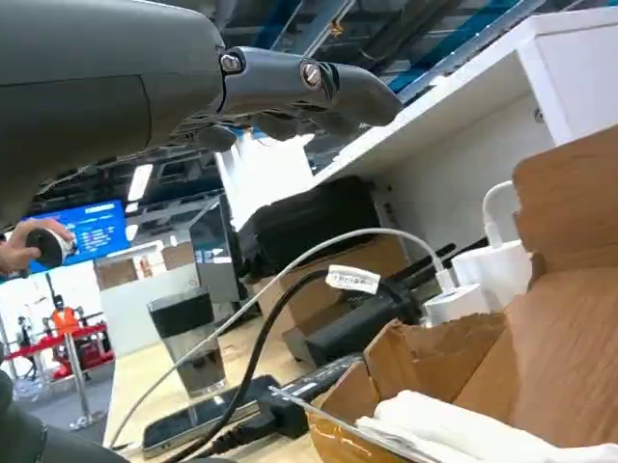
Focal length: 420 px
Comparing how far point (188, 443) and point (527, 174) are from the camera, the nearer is point (527, 174).
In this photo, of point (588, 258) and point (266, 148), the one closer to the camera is point (588, 258).
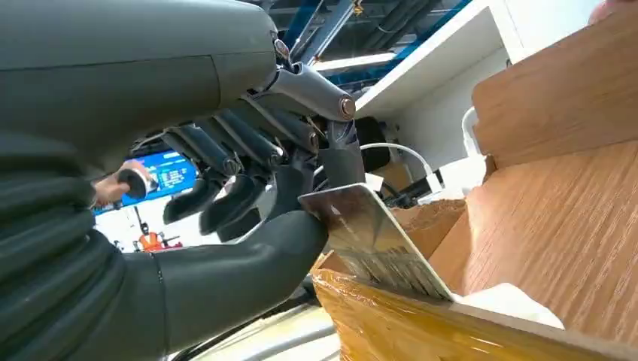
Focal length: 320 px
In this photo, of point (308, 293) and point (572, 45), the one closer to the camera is point (572, 45).
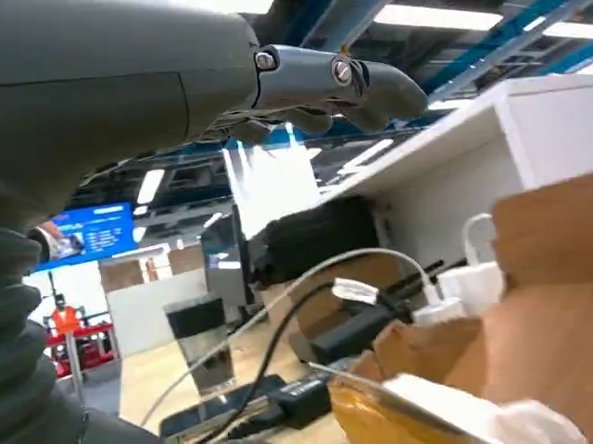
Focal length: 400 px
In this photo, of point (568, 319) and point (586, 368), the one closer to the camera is point (586, 368).
